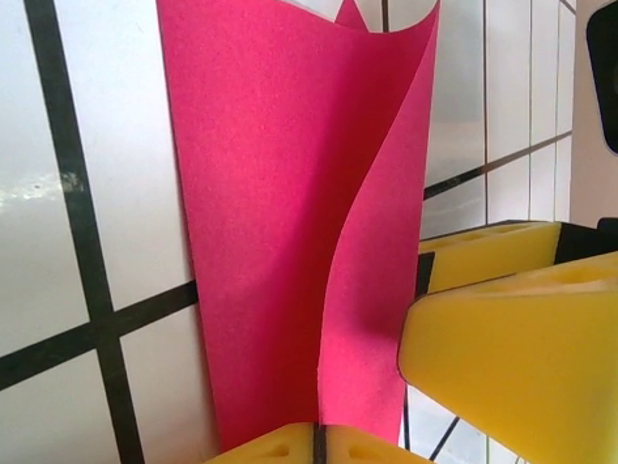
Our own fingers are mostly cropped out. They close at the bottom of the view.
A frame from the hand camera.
Figure out the distance from the fingertips to the paper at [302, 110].
Answer: ~65mm
